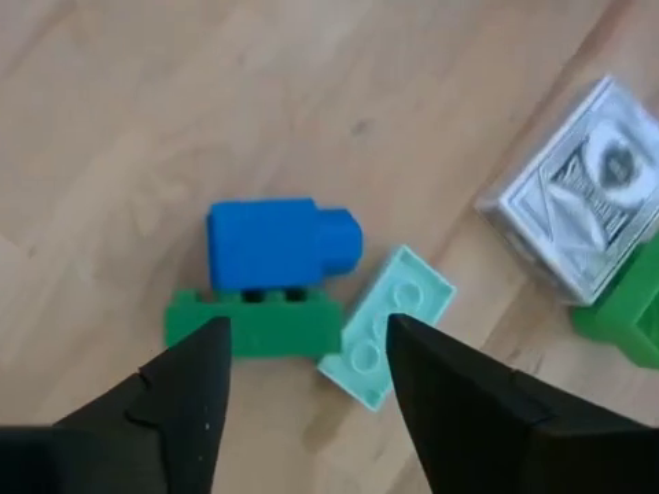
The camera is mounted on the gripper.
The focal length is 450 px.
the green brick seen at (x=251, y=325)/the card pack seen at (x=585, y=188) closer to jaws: green brick
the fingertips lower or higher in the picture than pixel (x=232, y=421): higher
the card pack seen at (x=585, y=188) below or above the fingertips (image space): above
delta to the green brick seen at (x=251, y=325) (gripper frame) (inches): left 0.6, down 0.9, forward 1.7
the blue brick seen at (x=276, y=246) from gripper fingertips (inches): 2.2
